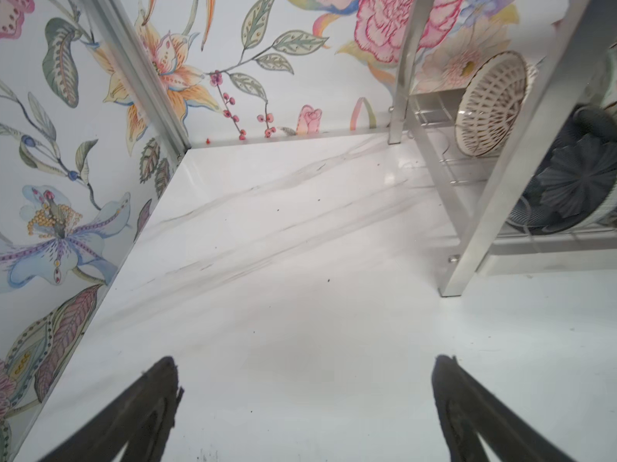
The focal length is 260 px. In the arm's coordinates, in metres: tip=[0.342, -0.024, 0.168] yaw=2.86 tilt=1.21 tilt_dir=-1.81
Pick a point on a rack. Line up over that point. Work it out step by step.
Rack: at (567, 252)
Going straight down, the gripper lands at: (329, 432)
Offset right in the picture: about 0.216 m
Offset up in the picture: about 0.105 m
Picture right, in the arm's axes = (cos(yaw), sin(yaw)) = (cos(2.86), sin(2.86)) = (-0.961, 0.278)
Picture up, in the arm's axes = (-sin(yaw), cos(yaw)) = (-0.278, -0.961)
Move = offset right * picture right + offset up * picture up = 0.216 * (-0.961, 0.278) + 0.105 * (-0.278, -0.961) = (-0.237, -0.041) m
New position = tip + move = (0.342, -0.024) + (-0.237, -0.041) = (0.105, -0.065) m
Length of the move = sqrt((-0.237)^2 + (-0.041)^2) = 0.241 m
Already lined up (within 0.02 m)? 0.241 >= 0.02, so no
